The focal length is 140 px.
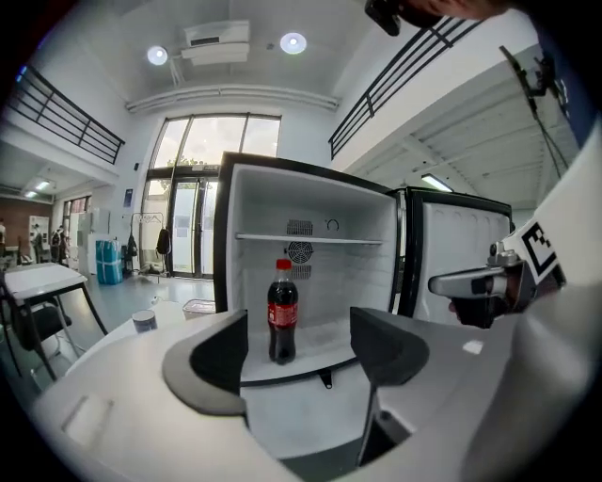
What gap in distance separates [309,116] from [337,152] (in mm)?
1448

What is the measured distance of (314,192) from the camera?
311 mm

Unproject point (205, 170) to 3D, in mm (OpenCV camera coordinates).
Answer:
(-2250, -1635, 2792)

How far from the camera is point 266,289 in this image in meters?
0.427

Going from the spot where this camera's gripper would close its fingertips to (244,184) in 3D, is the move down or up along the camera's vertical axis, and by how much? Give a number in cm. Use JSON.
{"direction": "up", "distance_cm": 16.0}

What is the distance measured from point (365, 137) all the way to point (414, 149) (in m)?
0.732

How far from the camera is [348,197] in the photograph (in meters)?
0.328

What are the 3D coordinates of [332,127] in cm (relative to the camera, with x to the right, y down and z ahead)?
(82.9, -294.0, 309.3)

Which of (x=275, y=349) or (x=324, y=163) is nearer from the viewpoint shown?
(x=275, y=349)

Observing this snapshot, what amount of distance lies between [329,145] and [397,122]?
2241 millimetres

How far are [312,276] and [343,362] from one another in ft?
0.904

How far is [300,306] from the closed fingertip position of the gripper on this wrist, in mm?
400

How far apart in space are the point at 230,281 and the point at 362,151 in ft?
7.911

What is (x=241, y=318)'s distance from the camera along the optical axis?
2.93 inches

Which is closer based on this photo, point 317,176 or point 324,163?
point 317,176

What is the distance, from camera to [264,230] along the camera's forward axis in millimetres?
423

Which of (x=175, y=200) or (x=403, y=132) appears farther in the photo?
(x=175, y=200)

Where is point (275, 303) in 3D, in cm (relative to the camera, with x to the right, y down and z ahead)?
(-4.9, 12.1, 25.3)

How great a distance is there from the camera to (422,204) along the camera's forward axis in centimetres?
26.8

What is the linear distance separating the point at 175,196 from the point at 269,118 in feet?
10.302

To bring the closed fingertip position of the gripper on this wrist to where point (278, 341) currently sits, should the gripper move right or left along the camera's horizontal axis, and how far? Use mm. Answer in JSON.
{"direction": "left", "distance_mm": 54}

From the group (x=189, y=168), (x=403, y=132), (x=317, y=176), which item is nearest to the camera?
(x=317, y=176)

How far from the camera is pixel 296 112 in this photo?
292.4cm

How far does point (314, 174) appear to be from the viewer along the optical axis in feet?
0.816

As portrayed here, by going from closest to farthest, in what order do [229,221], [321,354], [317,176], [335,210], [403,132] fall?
1. [229,221]
2. [317,176]
3. [321,354]
4. [335,210]
5. [403,132]

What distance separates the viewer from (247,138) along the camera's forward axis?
117.88 inches

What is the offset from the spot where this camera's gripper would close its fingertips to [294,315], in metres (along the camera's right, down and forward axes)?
(-0.020, 0.099, 0.154)
